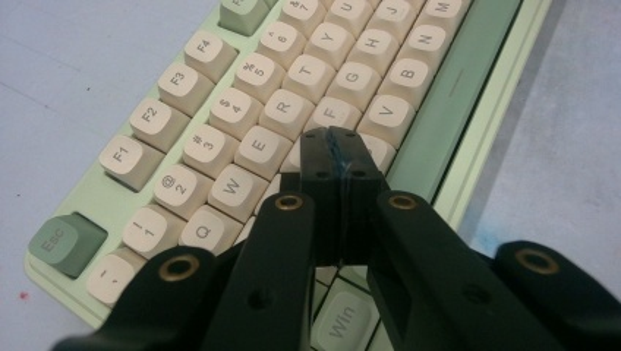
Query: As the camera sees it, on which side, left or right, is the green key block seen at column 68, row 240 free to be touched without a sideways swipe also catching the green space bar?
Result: left
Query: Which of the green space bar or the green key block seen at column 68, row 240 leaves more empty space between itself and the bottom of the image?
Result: the green space bar
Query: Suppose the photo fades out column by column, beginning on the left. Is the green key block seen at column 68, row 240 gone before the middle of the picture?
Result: yes
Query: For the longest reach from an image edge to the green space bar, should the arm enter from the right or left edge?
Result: left
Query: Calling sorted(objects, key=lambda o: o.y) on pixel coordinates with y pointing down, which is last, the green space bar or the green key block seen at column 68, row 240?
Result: the green key block
